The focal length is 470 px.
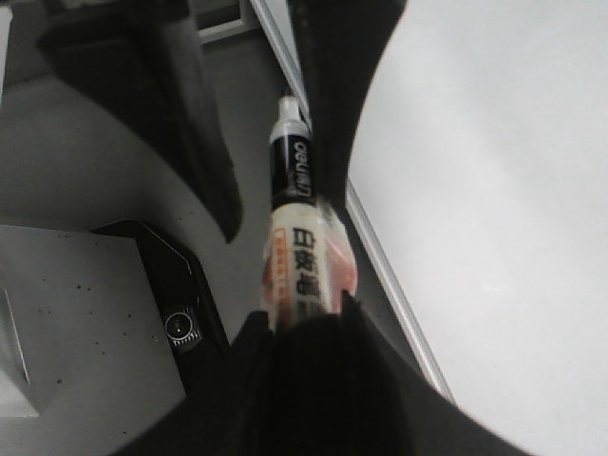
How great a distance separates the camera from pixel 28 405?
47.8 cm

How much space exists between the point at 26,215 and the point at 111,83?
113.1cm

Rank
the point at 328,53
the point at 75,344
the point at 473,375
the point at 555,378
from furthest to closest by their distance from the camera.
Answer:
the point at 75,344, the point at 473,375, the point at 555,378, the point at 328,53

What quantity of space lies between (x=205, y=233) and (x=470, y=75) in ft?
2.843

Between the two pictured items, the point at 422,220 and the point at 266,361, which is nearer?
the point at 266,361

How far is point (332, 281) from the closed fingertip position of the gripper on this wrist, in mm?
34

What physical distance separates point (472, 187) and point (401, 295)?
117 millimetres

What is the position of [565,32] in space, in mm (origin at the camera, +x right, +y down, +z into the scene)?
(163, -114, 291)

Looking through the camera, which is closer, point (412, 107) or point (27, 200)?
point (412, 107)

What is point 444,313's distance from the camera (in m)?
0.383

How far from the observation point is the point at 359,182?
0.430m

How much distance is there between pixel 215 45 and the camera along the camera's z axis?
4.131ft

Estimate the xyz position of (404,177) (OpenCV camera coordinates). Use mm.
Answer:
(87, -34, 394)

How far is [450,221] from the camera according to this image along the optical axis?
0.368 meters

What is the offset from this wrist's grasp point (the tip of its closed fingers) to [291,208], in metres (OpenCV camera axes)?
(-0.006, -0.035, 0.034)

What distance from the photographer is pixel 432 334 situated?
0.395 meters

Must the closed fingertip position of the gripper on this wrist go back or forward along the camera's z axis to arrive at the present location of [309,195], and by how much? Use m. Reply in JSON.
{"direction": "forward", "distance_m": 0.038}

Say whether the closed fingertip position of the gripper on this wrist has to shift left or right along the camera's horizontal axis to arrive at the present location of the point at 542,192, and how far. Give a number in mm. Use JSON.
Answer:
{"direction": "right", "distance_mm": 159}

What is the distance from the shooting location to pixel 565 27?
29.1 centimetres

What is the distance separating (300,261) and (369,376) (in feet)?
0.202

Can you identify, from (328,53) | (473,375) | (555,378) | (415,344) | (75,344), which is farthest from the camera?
(75,344)

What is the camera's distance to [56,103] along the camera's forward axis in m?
1.175

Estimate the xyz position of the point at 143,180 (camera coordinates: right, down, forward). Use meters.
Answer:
(-0.382, -0.090, 1.140)

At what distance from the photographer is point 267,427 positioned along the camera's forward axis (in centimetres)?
6.7

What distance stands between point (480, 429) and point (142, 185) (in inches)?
45.23

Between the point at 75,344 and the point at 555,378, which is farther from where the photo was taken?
the point at 75,344

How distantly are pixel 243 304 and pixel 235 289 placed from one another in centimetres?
4.1
